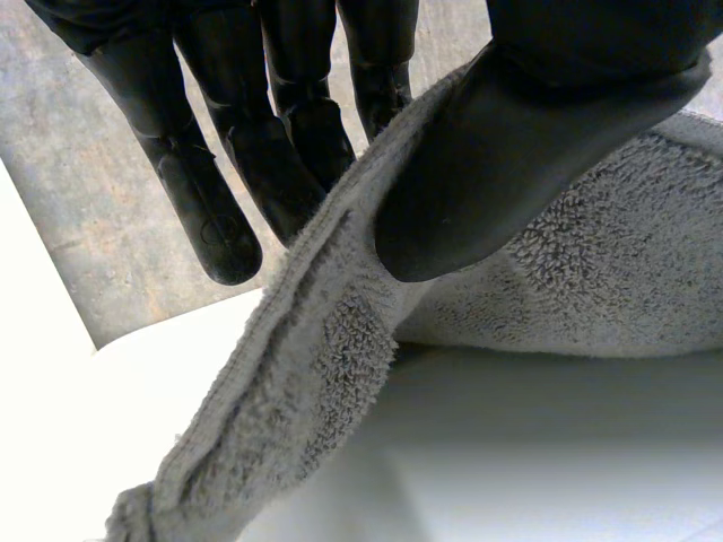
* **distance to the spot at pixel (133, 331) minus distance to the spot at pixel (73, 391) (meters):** 0.139
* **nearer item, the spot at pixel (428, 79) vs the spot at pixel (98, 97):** spot at pixel (98, 97)
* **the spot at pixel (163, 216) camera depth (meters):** 0.589
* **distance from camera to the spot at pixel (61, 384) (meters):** 0.482
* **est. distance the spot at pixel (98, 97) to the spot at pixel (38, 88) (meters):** 0.063
